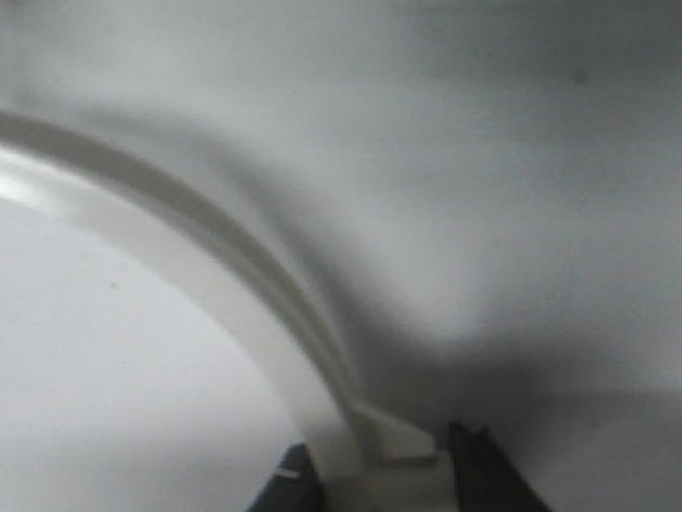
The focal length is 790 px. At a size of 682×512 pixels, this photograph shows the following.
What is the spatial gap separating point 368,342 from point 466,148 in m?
0.034

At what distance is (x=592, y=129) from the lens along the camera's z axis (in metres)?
0.111

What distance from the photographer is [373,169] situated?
0.387 ft

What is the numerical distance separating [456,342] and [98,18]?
7.2cm

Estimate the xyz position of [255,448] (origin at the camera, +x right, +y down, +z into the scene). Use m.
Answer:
(-0.014, 0.032, 0.131)

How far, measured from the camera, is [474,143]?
11.5 cm

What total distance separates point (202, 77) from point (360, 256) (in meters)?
0.035

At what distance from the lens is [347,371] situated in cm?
12.2

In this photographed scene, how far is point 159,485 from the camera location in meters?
0.136

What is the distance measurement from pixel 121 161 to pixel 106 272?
31mm

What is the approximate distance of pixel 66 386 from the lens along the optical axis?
0.135 meters

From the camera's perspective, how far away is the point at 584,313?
0.117 metres

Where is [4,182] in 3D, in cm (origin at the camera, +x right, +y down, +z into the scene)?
(-4.1, -0.9, 9.9)

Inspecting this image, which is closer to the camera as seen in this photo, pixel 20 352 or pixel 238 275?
pixel 238 275

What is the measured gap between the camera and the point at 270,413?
129 mm

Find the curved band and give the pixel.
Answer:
(194, 227)

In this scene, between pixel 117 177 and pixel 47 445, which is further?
pixel 47 445

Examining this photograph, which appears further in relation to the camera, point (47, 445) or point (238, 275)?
point (47, 445)
